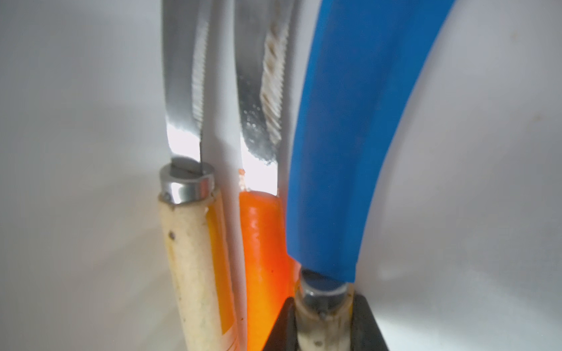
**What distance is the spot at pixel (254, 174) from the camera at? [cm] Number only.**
7.7

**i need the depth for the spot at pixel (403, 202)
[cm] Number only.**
6.8

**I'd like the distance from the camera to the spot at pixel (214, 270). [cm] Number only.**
9.5

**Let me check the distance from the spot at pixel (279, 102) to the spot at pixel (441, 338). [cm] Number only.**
10.6

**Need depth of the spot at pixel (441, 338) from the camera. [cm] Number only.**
8.3

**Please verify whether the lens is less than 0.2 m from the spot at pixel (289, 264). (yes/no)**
Yes.

